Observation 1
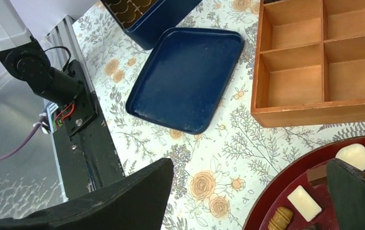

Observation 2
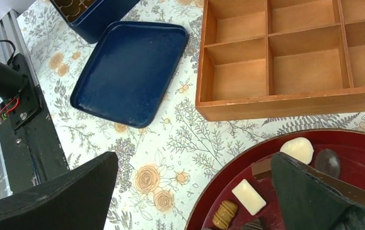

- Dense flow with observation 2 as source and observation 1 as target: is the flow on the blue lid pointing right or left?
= right
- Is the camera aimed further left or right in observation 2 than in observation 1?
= right
